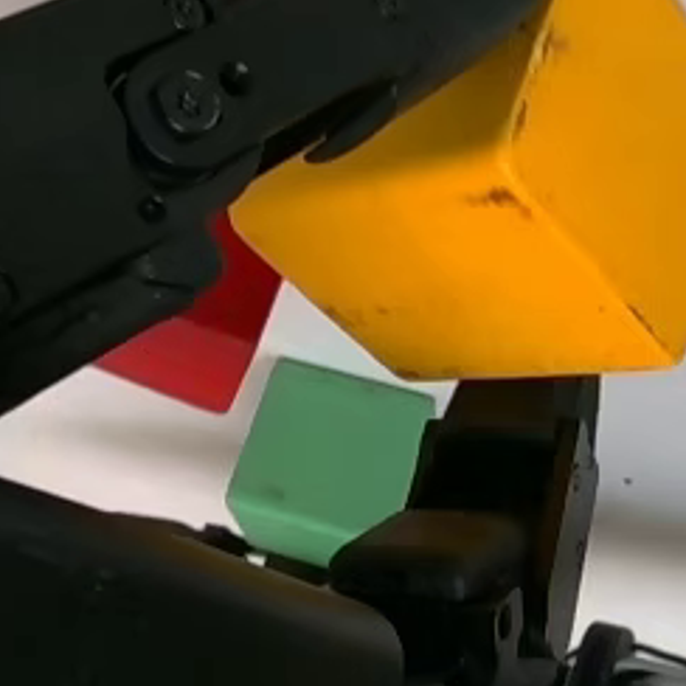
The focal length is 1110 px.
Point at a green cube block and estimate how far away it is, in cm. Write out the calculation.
Pixel: (330, 448)
Edges: (297, 557), (352, 377)
Size in the image = √((352 − 297)² + (557 − 377)²) = 188 px
True size ≈ 5.5 cm
Distance = focal length × true size ÷ size in the image = 1110 × 5.5 ÷ 188 = 32.5 cm
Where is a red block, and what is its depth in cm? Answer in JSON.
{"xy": [192, 358], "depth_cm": 19.3}
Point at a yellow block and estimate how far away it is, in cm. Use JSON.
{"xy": [518, 229], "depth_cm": 12.1}
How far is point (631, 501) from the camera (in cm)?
33.5
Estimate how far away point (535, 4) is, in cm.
11.9
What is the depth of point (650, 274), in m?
0.138
